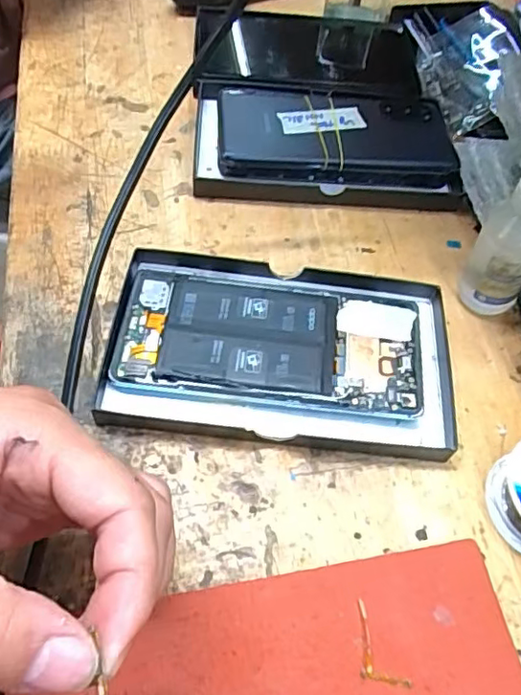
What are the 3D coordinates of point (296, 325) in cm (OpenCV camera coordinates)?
(1.9, -1.2, 31.9)

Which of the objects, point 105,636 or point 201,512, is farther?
point 201,512

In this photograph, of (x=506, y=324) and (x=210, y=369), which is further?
(x=506, y=324)

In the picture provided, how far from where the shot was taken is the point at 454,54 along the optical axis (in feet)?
1.391

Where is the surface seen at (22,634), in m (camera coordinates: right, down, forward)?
(-0.058, 0.070, 0.152)

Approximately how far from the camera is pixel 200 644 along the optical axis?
0.817 ft

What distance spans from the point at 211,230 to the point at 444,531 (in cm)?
21.4

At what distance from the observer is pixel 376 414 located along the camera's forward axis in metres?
0.301

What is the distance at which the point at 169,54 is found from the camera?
441 mm

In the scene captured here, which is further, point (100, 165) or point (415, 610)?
point (100, 165)

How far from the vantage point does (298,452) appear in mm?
299

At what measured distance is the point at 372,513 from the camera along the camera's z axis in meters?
0.286

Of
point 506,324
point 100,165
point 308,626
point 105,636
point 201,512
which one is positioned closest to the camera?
point 105,636

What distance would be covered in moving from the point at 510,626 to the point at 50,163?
14.35 inches

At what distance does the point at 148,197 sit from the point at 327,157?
116 mm

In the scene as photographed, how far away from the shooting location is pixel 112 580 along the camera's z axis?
17.1cm

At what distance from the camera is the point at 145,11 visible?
46.9cm

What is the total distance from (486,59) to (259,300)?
26.2 cm

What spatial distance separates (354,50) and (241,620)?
0.454 m

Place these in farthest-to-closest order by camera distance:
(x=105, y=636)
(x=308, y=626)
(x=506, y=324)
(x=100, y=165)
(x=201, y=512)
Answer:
1. (x=100, y=165)
2. (x=506, y=324)
3. (x=201, y=512)
4. (x=308, y=626)
5. (x=105, y=636)

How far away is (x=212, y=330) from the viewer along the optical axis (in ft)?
1.034

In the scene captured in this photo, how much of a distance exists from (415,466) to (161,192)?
0.227 metres

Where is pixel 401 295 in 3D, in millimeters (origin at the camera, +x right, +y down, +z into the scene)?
(81, -30, 337)
